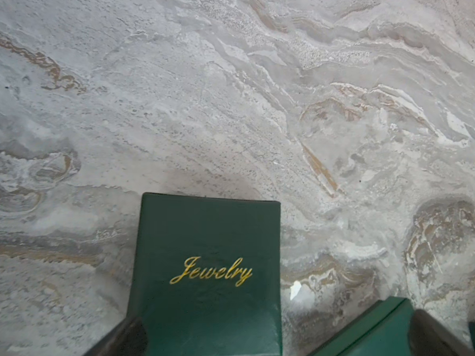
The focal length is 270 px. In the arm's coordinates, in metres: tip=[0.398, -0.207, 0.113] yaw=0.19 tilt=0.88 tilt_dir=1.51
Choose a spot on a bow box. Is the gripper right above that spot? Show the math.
Bow box: at (207, 279)
Spot straight below the gripper: (245, 309)
Gap right in the picture ≈ -0.023 m
Gap up in the picture ≈ 0.015 m
Picture right, in the arm's axes = (cos(yaw), sin(yaw)) = (cos(0.19), sin(0.19)) = (0.982, 0.189)
Picture up, in the arm's axes = (-sin(yaw), cos(yaw)) = (-0.189, 0.982)
Move = gap right × picture right + gap up × picture up = -0.023 × (0.982, 0.189) + 0.015 × (-0.189, 0.982) = (-0.025, 0.010) m
New position = tip + move = (0.398, -0.207) + (-0.025, 0.010) = (0.373, -0.197) m
Length of the move = √((-0.025)² + 0.010²) = 0.027 m
Lined up (within 0.02 m)? 0.027 ≥ 0.02, so no
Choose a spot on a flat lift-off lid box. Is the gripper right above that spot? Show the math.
Flat lift-off lid box: at (355, 354)
Spot straight below the gripper: (245, 309)
Gap right in the picture ≈ 0.068 m
Gap up in the picture ≈ -0.024 m
Picture right, in the arm's axes = (cos(yaw), sin(yaw)) = (cos(0.19), sin(0.19)) = (0.982, 0.189)
Picture up, in the arm's axes = (-sin(yaw), cos(yaw)) = (-0.189, 0.982)
Move = gap right × picture right + gap up × picture up = 0.068 × (0.982, 0.189) + (-0.024) × (-0.189, 0.982) = (0.071, -0.011) m
New position = tip + move = (0.398, -0.207) + (0.071, -0.011) = (0.469, -0.218) m
Length of the move = √(0.071² + (-0.011)²) = 0.072 m
Lined up (within 0.02 m)? 0.072 ≥ 0.02, so no
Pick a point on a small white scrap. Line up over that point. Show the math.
Small white scrap: at (294, 289)
Spot straight below the gripper: (245, 309)
Gap right in the picture ≈ 0.042 m
Gap up in the picture ≈ 0.008 m
Picture right, in the arm's axes = (cos(yaw), sin(yaw)) = (cos(0.19), sin(0.19)) = (0.982, 0.189)
Picture up, in the arm's axes = (-sin(yaw), cos(yaw)) = (-0.189, 0.982)
Move = gap right × picture right + gap up × picture up = 0.042 × (0.982, 0.189) + 0.008 × (-0.189, 0.982) = (0.040, 0.016) m
New position = tip + move = (0.398, -0.207) + (0.040, 0.016) = (0.438, -0.191) m
Length of the move = √(0.040² + 0.016²) = 0.043 m
Lined up to begin with (within 0.02 m)? 0.043 ≥ 0.02, so no
